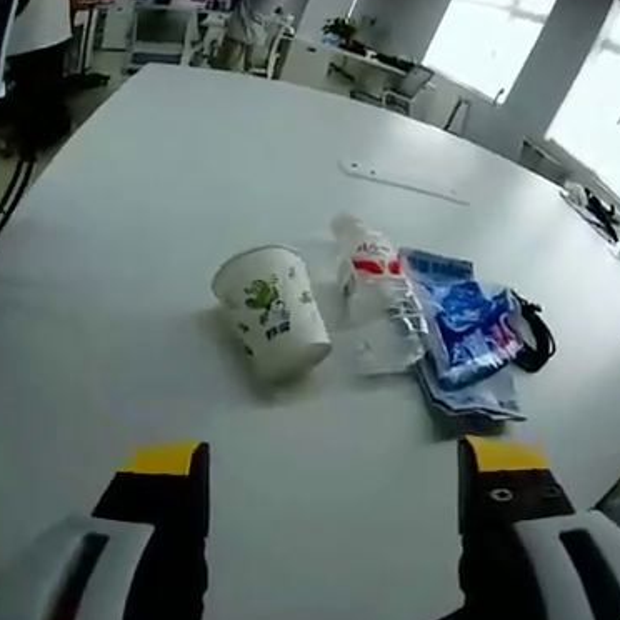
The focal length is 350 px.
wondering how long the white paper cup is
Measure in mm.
91 mm
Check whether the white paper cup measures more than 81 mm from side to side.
no
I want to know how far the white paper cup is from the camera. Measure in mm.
231 mm
